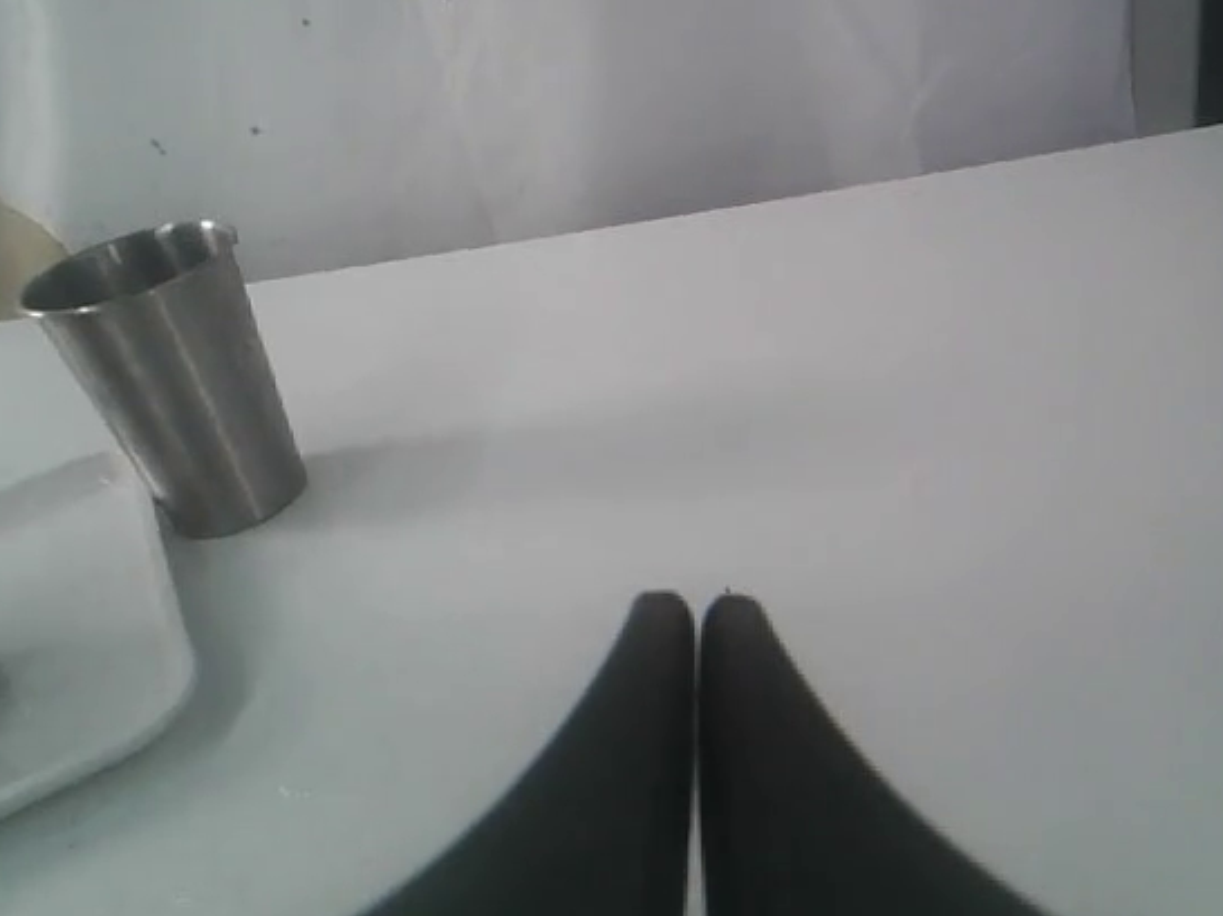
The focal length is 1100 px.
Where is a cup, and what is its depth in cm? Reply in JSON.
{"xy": [142, 312], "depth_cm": 43.3}
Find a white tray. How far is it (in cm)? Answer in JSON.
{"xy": [72, 610], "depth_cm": 46.4}
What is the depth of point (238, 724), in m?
0.389
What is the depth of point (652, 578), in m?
0.417
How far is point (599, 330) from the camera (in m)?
0.611
